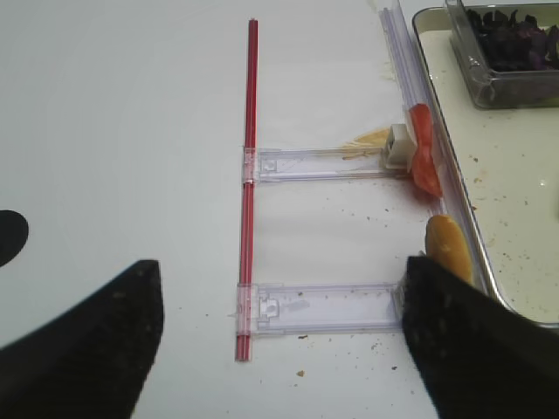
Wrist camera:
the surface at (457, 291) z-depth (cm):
9.4
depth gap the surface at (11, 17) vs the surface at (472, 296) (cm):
46.5
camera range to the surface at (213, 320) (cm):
33.1
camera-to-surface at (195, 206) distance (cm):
38.8
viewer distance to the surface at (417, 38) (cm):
47.7
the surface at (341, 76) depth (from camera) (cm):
47.4
